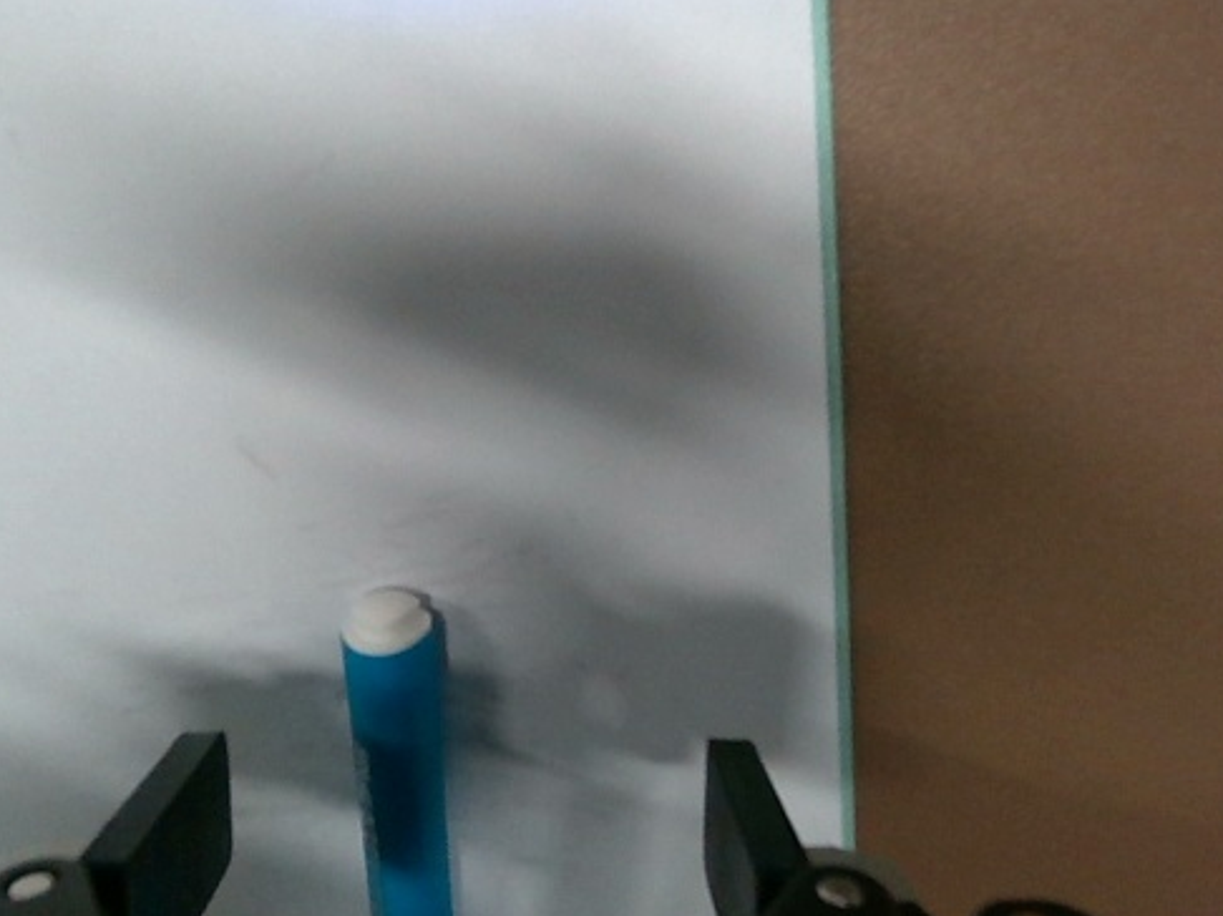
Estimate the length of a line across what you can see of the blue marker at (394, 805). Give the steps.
Real size ~ 1.4 cm
Endpoints: (364, 807), (444, 804)
Size in the image = sqrt((444 - 364)**2 + (807 - 804)**2) = 80 px
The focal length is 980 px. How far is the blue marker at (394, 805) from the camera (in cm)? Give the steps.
Distance from the camera = focal length * real size / size in the image = 980 * 1.4 / 80 = 17.1 cm
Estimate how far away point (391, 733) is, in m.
0.163
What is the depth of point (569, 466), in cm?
16.3
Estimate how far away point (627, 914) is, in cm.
18.7
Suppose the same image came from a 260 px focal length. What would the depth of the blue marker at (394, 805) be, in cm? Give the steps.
Distance from the camera = focal length * real size / size in the image = 260 * 1.4 / 80 = 4.5 cm
